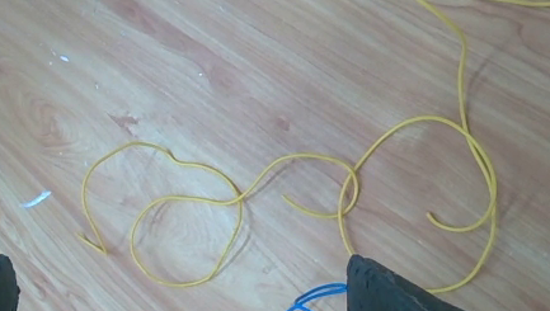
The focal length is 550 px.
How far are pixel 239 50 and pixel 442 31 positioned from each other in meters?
0.111

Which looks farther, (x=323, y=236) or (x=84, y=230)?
(x=84, y=230)

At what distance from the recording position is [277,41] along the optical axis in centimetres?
32.2

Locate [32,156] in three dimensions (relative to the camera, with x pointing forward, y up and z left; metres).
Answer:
(0.390, 0.000, 0.182)

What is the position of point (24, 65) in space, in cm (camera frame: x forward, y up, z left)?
(39.7, 6.9, 18.9)

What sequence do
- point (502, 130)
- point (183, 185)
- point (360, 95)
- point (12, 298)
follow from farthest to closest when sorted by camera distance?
point (183, 185), point (360, 95), point (502, 130), point (12, 298)

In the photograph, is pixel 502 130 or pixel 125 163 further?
pixel 125 163

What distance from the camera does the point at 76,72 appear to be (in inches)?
14.87

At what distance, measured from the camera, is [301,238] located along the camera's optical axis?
0.309 meters

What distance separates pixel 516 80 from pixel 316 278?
13.8 centimetres

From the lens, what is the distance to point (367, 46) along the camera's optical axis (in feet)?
0.993

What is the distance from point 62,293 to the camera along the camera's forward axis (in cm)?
37.2

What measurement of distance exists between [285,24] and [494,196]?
14.4 centimetres

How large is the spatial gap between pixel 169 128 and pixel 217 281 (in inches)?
3.97

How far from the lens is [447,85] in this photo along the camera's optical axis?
0.287 metres

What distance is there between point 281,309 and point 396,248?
0.074m

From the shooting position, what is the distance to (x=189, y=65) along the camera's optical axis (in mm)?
343

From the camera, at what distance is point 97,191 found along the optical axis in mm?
365

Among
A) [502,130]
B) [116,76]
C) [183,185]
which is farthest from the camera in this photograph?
[116,76]

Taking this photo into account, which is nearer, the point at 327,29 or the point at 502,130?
the point at 502,130

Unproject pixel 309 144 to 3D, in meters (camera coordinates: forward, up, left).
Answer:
(0.311, 0.006, -0.018)

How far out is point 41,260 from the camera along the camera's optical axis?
15.02 inches
